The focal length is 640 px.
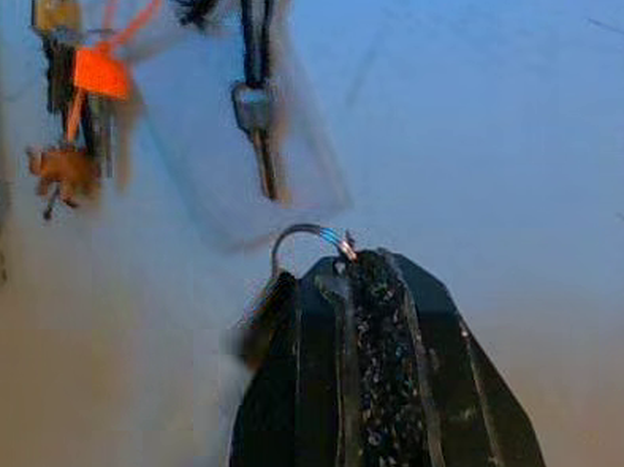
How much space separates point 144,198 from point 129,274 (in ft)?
0.120

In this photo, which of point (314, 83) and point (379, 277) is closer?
point (379, 277)

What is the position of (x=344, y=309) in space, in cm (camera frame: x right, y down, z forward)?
(0.4, 1.0, 9.0)

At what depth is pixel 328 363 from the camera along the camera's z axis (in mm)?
82

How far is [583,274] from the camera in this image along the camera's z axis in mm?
236

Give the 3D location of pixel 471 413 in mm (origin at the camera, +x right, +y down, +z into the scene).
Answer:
(18, 21, 76)

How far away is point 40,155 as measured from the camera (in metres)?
0.265

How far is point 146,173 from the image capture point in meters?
0.257

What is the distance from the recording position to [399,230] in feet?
0.804

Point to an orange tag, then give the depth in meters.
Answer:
(91,78), 0.219 meters

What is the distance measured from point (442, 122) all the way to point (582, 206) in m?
0.057

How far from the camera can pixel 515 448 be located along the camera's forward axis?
0.074 meters

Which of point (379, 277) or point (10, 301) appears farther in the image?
point (10, 301)

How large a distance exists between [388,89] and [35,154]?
0.149 meters

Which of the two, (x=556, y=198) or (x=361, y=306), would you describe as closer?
(x=361, y=306)

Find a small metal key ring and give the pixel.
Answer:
(309, 238)

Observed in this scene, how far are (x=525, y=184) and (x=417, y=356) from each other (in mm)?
163

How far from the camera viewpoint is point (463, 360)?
0.084 metres

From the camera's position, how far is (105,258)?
276 millimetres
